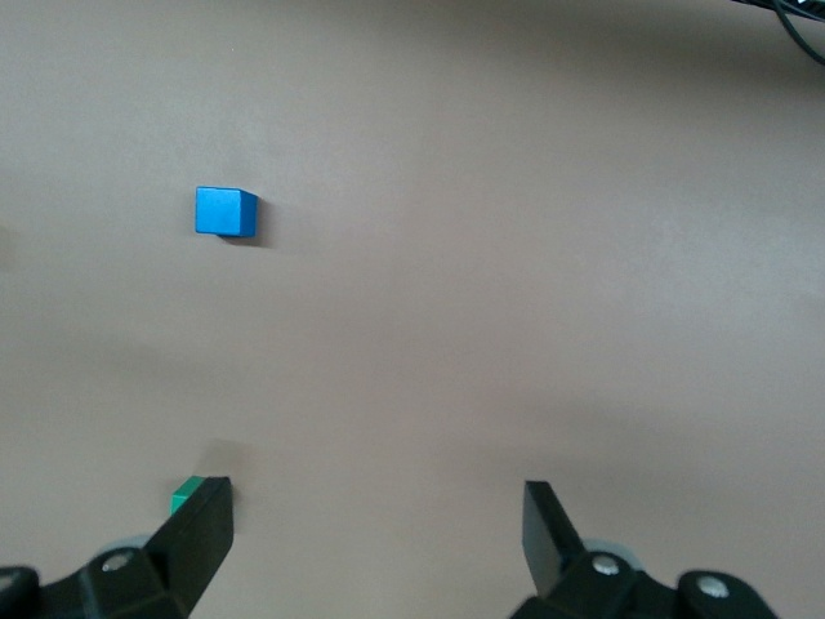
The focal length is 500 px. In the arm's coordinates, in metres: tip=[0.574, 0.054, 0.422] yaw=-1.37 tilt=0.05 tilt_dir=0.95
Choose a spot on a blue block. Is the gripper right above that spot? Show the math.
Blue block: at (224, 209)
Going straight down, the gripper lands at: (415, 333)
Gap right in the image ≈ -0.198 m
Gap up in the image ≈ 0.141 m
Image right, in the arm's axes = (cos(yaw), sin(yaw)) = (cos(-1.37), sin(-1.37)) = (0.199, -0.980)
Image up, in the arm's axes = (-sin(yaw), cos(yaw)) = (0.980, 0.199)
Move = gap right × image right + gap up × image up = -0.198 × (0.199, -0.980) + 0.141 × (0.980, 0.199) = (0.099, 0.222) m
Goal = tip + move = (0.574, 0.054) + (0.099, 0.222) = (0.673, 0.276) m
Distance to move = √(0.099² + 0.222²) = 0.243 m
Lined up (within 0.02 m)? 0.243 ≥ 0.02, so no
